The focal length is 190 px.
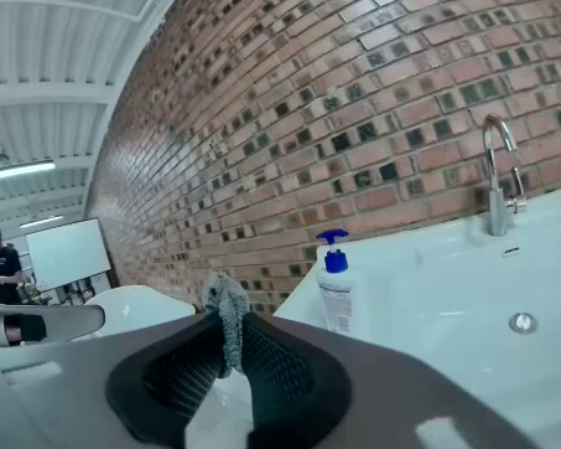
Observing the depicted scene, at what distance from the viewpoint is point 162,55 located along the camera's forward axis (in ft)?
2.453

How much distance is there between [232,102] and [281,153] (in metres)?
0.305

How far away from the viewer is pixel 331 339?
0.267 feet

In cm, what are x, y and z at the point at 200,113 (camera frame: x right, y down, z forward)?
(-34.7, -51.5, 72.7)

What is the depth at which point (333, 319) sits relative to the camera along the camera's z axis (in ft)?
0.837

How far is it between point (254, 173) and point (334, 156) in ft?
0.954

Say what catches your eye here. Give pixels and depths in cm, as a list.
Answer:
- upright soap dispenser (337, 282): 23.9 cm

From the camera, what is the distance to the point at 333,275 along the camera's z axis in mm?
245

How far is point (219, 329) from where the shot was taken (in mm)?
94

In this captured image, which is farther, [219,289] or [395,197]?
[395,197]

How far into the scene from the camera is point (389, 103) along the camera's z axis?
17.26 inches

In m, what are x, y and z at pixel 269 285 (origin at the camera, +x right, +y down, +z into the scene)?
(-0.041, 0.255, 0.764)

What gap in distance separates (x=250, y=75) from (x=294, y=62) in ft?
0.564

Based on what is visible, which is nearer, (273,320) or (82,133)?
(273,320)

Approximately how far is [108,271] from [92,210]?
1.330 metres

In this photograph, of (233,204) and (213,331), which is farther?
(233,204)

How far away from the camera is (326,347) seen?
73 millimetres

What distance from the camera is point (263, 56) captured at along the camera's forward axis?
54.0 centimetres
